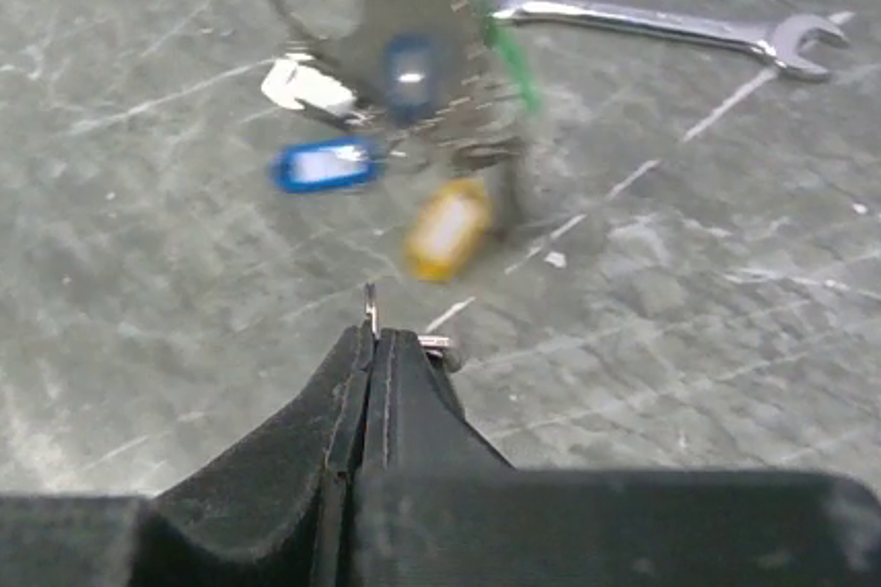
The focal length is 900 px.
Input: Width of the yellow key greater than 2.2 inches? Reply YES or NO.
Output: NO
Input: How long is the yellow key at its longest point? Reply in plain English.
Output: I make the yellow key about 1.9 inches.
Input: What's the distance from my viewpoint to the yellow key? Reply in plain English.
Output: 14.6 inches or so.
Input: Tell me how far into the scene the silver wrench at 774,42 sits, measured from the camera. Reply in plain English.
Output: The silver wrench at 774,42 sits about 15.3 inches away.
